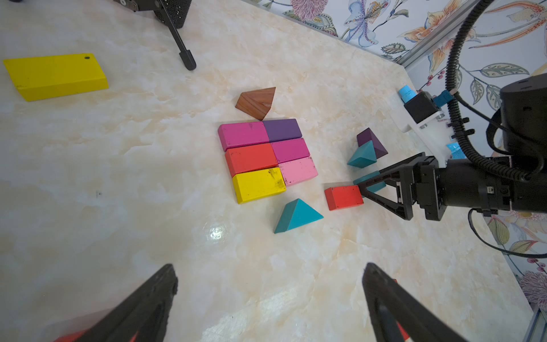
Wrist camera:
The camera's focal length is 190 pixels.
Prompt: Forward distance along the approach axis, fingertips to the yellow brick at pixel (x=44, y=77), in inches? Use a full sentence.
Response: Measured along the approach axis, the fingertips are short of the yellow brick at pixel (x=44, y=77) by 4.6 inches.

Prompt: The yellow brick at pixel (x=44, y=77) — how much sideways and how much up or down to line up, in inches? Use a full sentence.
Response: The alignment correction needed for the yellow brick at pixel (x=44, y=77) in the gripper's frame is 7.7 inches to the left and 3.0 inches up.

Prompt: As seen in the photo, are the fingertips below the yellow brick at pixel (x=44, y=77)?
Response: Yes.

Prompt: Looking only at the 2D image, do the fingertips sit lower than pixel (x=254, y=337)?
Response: No.

